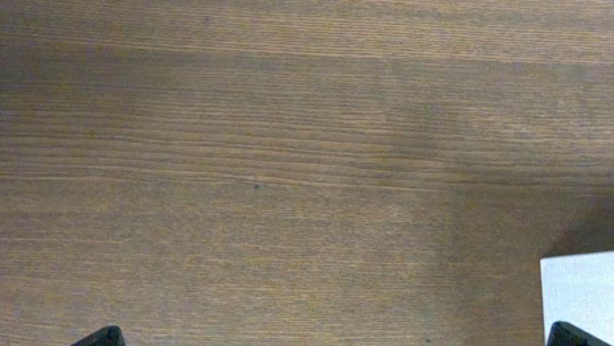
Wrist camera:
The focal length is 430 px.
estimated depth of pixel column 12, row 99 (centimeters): 34.8
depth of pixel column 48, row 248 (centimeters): 31.5
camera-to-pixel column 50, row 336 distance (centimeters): 29.8
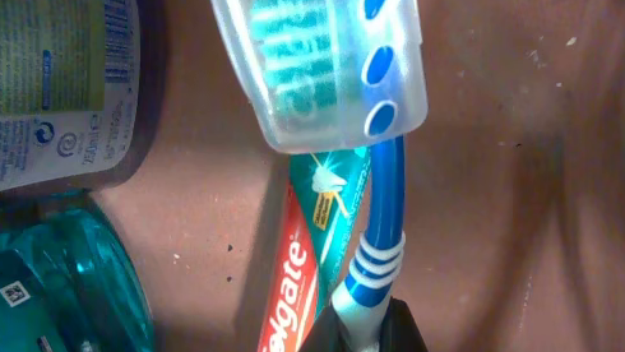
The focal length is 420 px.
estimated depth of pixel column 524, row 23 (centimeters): 12.0
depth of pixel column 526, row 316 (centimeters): 13.8
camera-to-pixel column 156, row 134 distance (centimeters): 15.4
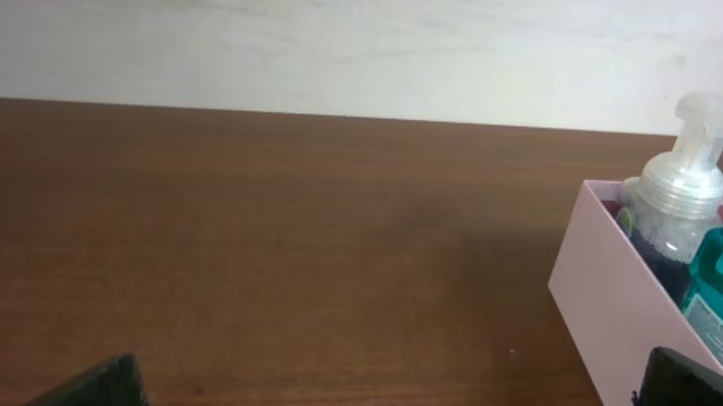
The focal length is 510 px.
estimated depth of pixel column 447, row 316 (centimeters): 34.6
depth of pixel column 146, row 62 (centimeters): 58.7
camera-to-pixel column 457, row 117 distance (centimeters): 62.7
